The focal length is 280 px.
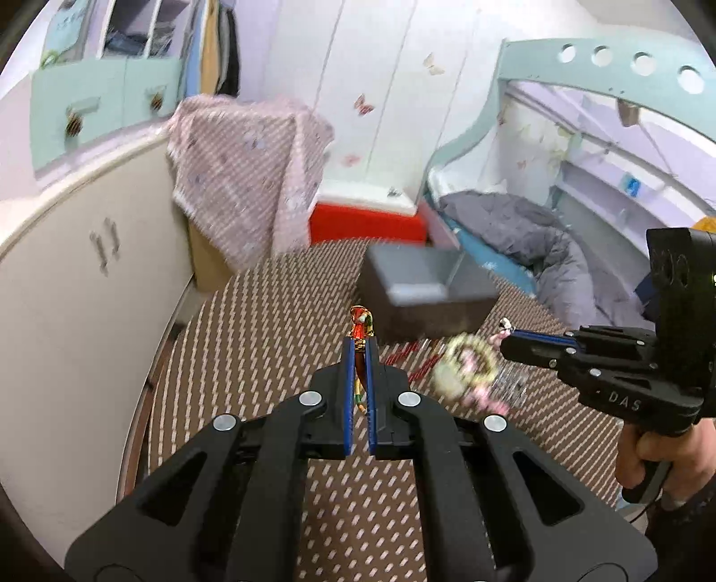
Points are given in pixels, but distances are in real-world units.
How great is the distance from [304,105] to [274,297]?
1358mm

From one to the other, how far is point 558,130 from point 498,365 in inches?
86.15

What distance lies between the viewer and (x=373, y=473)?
0.17 metres

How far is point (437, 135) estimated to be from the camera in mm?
1534

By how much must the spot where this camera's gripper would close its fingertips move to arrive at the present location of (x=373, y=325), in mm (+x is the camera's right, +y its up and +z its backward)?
(15, -15, -157)

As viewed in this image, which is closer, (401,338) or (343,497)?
(343,497)

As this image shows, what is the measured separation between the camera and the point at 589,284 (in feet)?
2.56

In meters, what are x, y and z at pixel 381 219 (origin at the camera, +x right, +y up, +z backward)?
(0.123, 0.316, -1.478)

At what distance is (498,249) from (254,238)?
108.6cm

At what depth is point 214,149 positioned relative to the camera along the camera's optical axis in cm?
80.3

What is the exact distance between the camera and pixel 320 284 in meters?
0.34

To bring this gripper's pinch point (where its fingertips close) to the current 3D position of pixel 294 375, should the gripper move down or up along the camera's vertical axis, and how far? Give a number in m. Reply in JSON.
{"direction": "down", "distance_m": 0.053}

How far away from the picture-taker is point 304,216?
948 mm

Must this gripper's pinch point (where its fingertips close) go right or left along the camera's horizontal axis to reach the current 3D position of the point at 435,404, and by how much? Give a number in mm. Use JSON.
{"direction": "right", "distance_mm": 23}

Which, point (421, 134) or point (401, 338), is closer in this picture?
point (401, 338)

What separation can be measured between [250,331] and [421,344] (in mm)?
179

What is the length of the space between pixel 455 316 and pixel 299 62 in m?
1.59

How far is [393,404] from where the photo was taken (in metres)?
0.08

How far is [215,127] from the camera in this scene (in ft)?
2.49

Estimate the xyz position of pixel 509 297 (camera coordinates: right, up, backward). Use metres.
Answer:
(0.245, -0.033, -0.405)

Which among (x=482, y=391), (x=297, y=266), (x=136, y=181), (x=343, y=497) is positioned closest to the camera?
(x=343, y=497)

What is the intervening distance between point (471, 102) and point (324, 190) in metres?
1.11

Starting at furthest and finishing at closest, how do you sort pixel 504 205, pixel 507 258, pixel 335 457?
pixel 504 205 → pixel 507 258 → pixel 335 457

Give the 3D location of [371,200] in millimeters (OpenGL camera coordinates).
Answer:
(66, 423, -1480)

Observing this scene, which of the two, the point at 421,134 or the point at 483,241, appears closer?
the point at 483,241

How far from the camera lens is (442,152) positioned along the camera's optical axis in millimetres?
1590

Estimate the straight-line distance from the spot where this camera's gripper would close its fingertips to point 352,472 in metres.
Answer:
0.12
